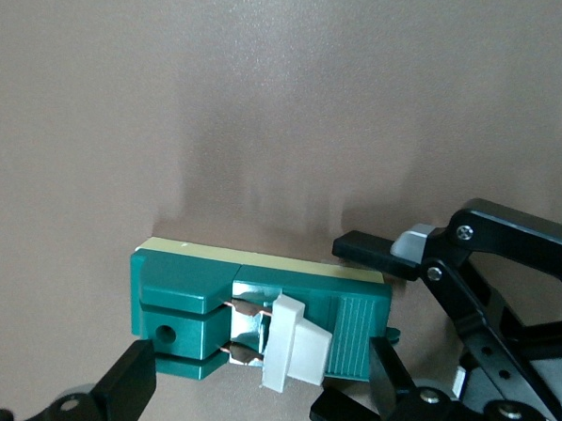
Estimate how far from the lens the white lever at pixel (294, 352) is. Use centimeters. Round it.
About 14 centimetres
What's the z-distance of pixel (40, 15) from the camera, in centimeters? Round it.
About 17 centimetres
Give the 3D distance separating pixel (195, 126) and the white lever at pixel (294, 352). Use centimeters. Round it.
About 11 centimetres
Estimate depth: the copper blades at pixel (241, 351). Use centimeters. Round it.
About 15 centimetres
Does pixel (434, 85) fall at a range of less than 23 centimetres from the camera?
Yep
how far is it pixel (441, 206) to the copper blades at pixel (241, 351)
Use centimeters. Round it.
About 11 centimetres
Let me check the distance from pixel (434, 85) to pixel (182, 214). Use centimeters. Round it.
About 13 centimetres
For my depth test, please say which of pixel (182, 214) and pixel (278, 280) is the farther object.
Pixel (182, 214)
